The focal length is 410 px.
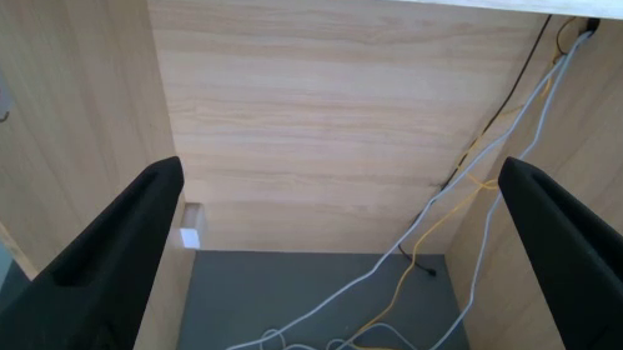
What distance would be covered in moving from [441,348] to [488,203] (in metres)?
0.385

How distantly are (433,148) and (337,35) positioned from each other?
34.9 centimetres

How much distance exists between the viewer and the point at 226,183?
3.150 ft

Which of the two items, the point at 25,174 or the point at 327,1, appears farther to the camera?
the point at 327,1

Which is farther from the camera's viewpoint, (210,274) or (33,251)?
(210,274)

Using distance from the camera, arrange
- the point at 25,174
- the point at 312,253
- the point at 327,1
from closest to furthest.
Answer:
1. the point at 25,174
2. the point at 327,1
3. the point at 312,253

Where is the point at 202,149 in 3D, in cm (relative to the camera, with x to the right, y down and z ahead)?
(-23.2, -5.1, 88.1)

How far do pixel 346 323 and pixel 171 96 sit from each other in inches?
26.86

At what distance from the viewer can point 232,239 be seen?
1.111 m

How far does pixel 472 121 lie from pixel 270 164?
44.3 centimetres

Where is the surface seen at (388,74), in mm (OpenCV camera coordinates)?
(145, -187, 781)

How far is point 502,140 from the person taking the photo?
892 millimetres

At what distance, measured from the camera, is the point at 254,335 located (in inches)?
39.36

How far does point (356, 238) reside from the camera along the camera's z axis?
1135 mm

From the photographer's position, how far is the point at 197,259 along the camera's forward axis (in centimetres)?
111.0

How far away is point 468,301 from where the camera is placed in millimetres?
1036

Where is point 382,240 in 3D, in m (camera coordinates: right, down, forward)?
(0.199, 0.188, 1.150)

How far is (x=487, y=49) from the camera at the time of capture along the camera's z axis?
2.467ft

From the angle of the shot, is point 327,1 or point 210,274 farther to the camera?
point 210,274

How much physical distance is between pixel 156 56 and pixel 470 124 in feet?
2.061

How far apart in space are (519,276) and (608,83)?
410 mm

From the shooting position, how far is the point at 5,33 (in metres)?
0.352

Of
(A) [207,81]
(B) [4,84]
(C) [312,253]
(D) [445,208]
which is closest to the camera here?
(B) [4,84]
